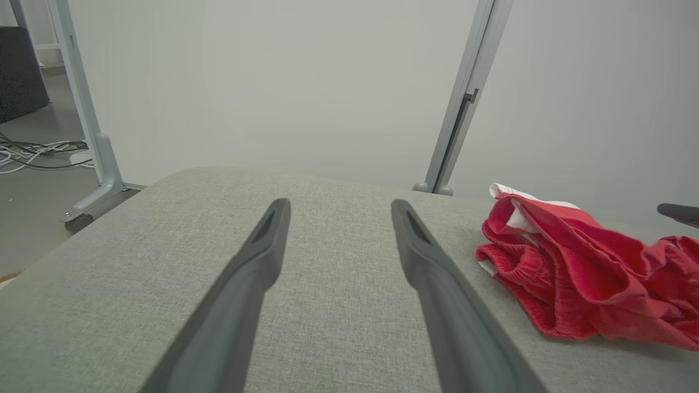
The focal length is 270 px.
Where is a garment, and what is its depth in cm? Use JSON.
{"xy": [596, 283], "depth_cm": 19.2}
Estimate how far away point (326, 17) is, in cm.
60.6
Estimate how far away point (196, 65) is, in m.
0.692
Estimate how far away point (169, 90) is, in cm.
73.6
